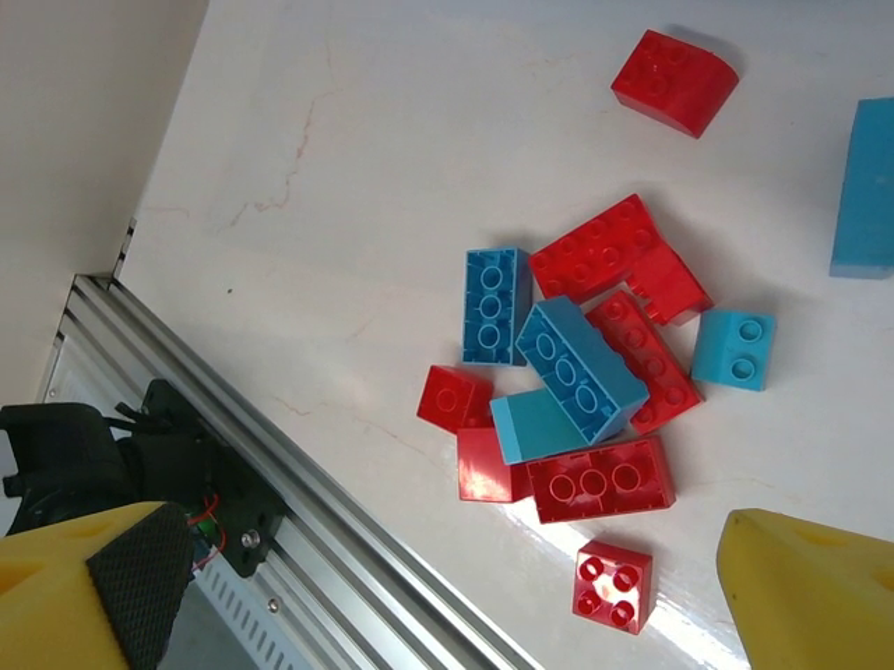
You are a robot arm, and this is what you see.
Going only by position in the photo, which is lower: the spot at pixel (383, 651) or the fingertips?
The spot at pixel (383, 651) is lower in the photo.
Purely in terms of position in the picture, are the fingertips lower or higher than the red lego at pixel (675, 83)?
The fingertips are lower in the picture.
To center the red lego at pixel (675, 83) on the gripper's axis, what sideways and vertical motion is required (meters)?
Move the gripper 0.106 m right and 0.063 m up.
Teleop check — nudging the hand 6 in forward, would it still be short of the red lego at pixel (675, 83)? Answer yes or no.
Yes.
